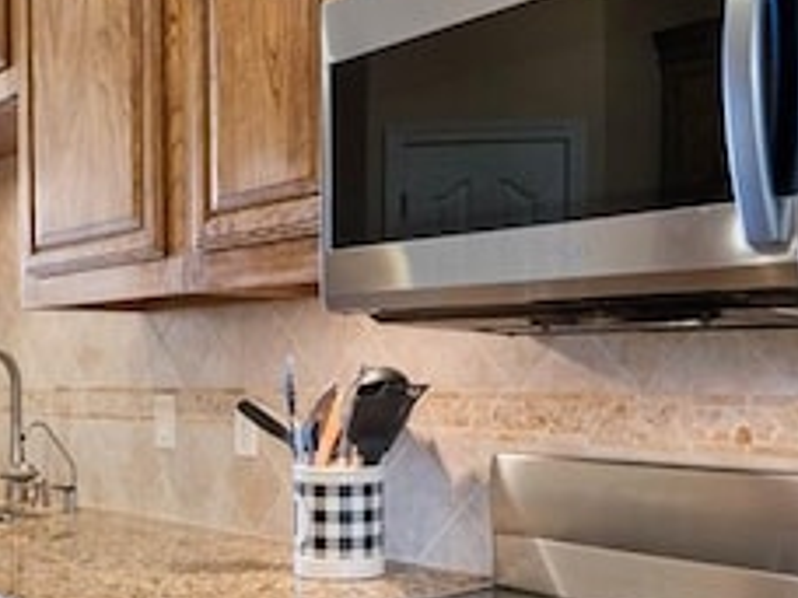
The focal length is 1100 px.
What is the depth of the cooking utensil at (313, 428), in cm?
175.0
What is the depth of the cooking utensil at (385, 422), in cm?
171.1
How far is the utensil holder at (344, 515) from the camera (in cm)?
170.8
